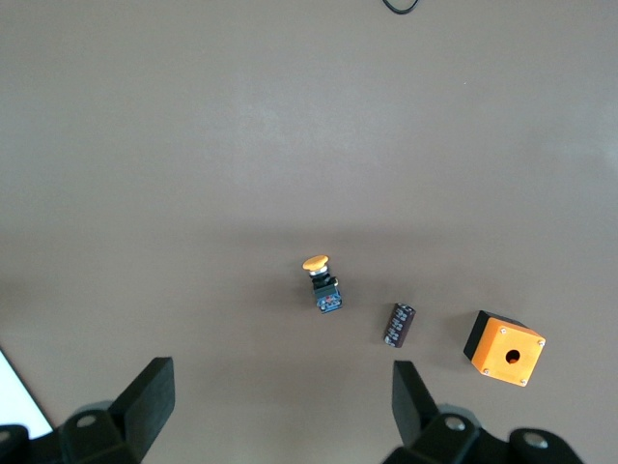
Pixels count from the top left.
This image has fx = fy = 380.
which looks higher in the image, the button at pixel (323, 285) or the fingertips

In the image, the button at pixel (323, 285) appears higher than the fingertips.

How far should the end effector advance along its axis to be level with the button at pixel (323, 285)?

Approximately 0.377 m.

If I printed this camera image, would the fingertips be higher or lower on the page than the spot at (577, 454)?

The fingertips are higher in the camera image.

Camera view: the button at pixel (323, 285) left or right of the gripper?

Pretty sure it's right.

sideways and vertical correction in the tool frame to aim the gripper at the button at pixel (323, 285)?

Move the gripper 0.033 m right and 0.060 m down.

